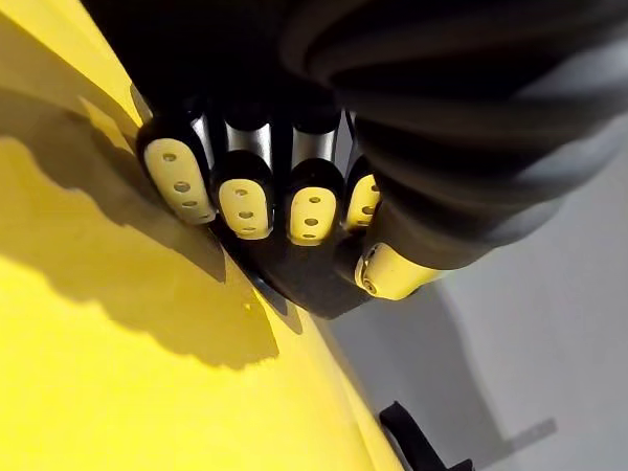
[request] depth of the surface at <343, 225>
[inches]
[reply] 4.3 in
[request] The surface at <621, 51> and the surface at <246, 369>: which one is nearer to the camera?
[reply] the surface at <621, 51>
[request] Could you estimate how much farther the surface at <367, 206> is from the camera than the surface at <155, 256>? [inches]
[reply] 1.1 in
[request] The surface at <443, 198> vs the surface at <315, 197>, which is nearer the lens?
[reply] the surface at <443, 198>
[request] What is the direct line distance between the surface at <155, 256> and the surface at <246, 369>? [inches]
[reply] 1.4 in
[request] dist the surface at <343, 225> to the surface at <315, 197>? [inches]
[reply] 0.7 in
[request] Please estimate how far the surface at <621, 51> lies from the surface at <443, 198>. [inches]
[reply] 1.3 in
